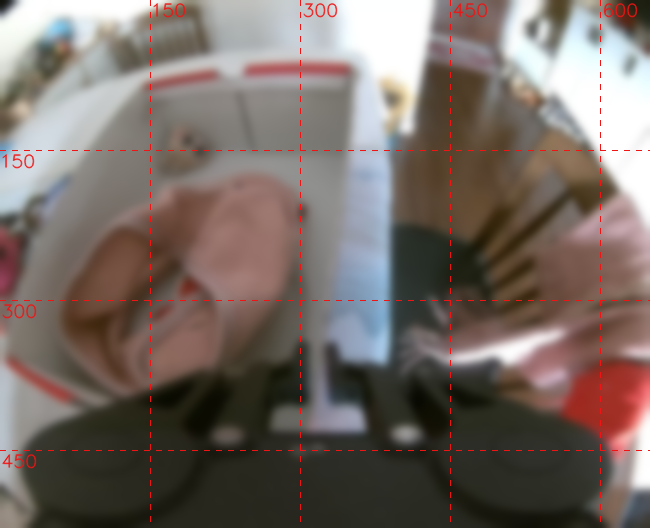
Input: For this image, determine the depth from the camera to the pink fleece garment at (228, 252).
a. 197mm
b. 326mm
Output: a.
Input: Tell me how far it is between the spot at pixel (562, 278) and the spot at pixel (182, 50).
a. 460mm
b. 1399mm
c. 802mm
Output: b.
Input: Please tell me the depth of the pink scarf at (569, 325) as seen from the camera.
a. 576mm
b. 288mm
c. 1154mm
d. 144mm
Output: b.
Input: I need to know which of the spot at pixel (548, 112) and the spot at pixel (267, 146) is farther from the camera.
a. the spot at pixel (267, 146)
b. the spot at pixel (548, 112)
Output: b.
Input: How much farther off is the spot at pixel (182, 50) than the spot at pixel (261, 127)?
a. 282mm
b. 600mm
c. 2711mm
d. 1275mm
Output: b.
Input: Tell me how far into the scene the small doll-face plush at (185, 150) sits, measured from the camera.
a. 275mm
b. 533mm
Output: a.
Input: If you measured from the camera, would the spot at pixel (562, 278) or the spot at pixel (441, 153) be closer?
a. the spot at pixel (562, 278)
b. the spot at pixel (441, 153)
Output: a.
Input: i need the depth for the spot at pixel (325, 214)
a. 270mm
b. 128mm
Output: a.
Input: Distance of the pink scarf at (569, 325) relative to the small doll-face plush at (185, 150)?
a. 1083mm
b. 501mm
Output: b.
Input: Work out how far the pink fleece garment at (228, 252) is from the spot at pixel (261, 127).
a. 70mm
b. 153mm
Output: b.
